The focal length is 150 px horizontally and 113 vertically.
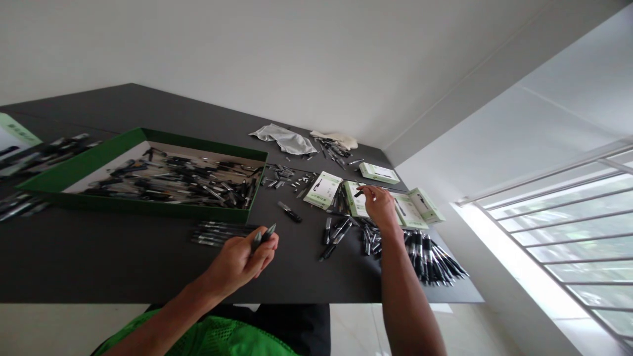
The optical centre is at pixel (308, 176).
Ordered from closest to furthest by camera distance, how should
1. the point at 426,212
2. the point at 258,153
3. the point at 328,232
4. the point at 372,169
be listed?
the point at 328,232
the point at 258,153
the point at 426,212
the point at 372,169

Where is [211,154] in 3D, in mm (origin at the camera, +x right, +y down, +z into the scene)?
(-285, -87, 450)

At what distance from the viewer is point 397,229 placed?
1.048 ft

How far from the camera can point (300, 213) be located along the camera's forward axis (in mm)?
392

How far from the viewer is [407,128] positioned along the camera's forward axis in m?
0.769

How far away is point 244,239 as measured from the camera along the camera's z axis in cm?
20.1

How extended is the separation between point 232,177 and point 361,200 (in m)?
0.376

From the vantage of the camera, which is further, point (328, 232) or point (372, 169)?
point (372, 169)

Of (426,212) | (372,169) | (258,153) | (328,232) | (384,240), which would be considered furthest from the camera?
(372,169)

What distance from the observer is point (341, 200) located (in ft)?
1.553

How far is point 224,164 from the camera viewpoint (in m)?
0.436

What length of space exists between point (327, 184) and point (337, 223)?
0.490 ft

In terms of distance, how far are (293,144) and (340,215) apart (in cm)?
38.4

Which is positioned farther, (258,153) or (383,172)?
(383,172)

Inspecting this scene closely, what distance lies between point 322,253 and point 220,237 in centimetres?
20.9

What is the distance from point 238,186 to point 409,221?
1.615 feet

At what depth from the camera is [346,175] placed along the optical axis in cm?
56.5

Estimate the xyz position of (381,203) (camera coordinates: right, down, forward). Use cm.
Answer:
(17.1, 8.1, 35.9)

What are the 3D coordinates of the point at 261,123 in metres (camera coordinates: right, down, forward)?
(-0.211, -0.325, 0.698)

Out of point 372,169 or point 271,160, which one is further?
point 372,169

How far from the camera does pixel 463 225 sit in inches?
58.49

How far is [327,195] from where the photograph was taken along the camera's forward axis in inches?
17.09

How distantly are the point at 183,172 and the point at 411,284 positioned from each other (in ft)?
1.849
